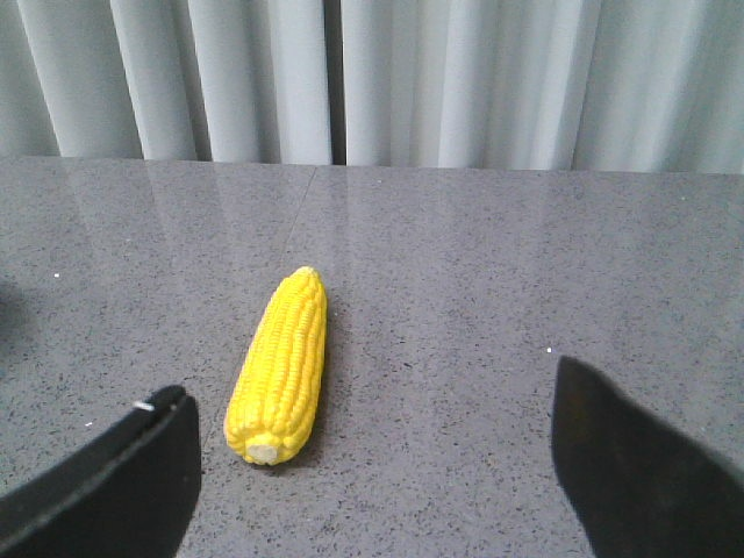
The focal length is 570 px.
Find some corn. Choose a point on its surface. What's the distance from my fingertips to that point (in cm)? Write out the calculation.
Where the fingertips would meet: pixel (383, 422), depth ≈ 11.7 cm
Corn: pixel (270, 417), depth ≈ 31.9 cm
Ahead = object depth − fingertip depth = 31.9 − 11.7 = 20.2 cm
Right of the fingertips ≈ -5.7 cm
Down from the fingertips ≈ 5.3 cm
Distance = √(ahead² + right² + down²) = √(20.2² + (-5.7)² + 5.3²) = 21.6 cm
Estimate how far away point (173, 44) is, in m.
0.687
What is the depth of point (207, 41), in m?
0.662
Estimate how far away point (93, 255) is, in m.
0.543
